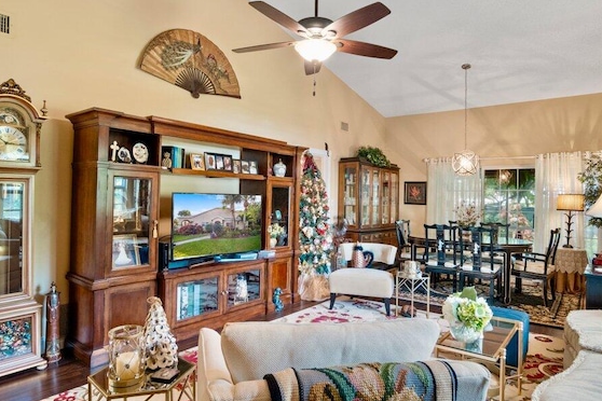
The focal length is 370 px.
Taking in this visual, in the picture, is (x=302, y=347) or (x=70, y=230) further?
(x=70, y=230)

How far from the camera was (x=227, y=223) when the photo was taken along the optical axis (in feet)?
14.1

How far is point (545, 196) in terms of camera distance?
6.30 metres

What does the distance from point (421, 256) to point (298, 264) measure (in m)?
2.50

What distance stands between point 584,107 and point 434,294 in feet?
13.0

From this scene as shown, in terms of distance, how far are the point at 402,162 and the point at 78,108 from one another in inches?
241

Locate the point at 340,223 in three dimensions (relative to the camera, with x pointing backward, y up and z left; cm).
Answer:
(-674, -42, -72)

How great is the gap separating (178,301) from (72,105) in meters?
2.08

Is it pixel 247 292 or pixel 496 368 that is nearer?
pixel 496 368

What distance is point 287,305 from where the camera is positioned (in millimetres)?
4939

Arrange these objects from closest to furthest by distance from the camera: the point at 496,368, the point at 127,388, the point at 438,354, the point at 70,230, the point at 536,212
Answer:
the point at 127,388, the point at 438,354, the point at 496,368, the point at 70,230, the point at 536,212

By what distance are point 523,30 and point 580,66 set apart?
1439 millimetres

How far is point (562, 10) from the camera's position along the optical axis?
160 inches

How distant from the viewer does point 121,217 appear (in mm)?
3396

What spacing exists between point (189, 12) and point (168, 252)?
2.74 m

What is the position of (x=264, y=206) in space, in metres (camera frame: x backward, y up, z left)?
(-4.71, -0.08, 0.45)

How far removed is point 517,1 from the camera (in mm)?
4016

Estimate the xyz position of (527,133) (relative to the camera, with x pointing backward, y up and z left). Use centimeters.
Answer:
(-654, 119, -399)

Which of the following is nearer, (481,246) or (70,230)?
(70,230)

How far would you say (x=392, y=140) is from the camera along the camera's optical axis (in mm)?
8020

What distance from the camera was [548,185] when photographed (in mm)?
6269

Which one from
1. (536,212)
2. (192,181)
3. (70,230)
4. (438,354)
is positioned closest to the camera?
(438,354)

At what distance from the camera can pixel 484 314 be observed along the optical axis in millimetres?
2331
